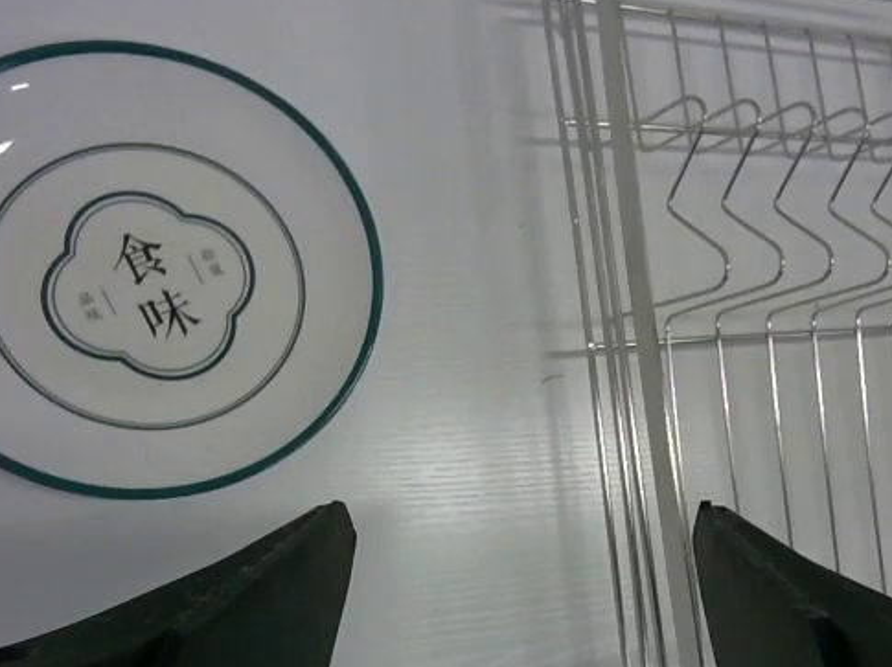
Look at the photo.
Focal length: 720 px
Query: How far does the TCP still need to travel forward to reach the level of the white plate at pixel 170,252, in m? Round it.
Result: Roughly 0.16 meters ahead of the tips.
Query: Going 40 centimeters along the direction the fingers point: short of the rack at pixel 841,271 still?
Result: No
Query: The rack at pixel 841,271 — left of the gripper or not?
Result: No
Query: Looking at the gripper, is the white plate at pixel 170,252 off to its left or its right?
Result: Looks like left.
